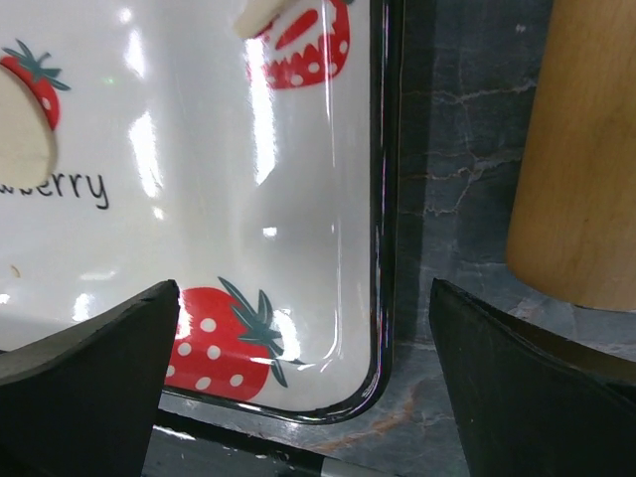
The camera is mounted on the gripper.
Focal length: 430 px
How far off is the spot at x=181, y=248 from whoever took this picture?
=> approx. 18.4 centimeters
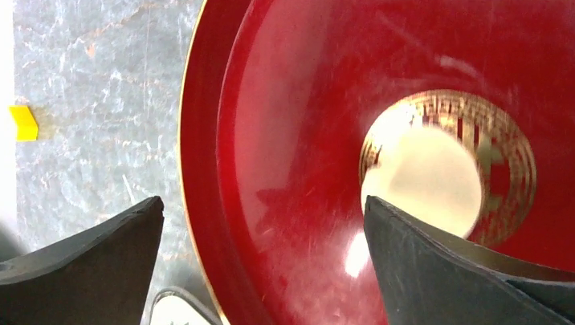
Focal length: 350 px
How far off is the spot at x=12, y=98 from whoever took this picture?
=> approx. 52.2 centimeters
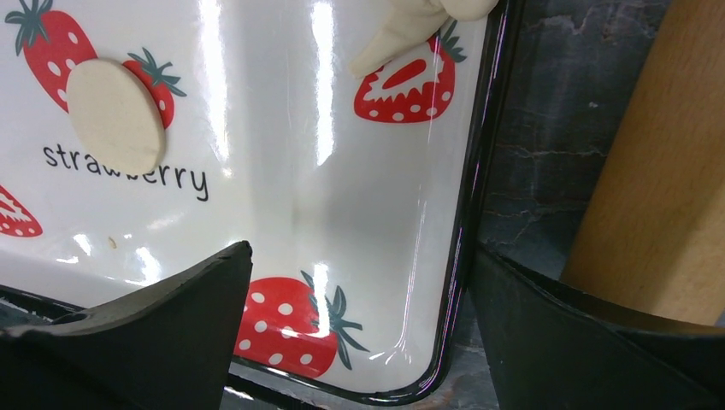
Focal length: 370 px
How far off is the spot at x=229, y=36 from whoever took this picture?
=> approx. 14.3 centimeters
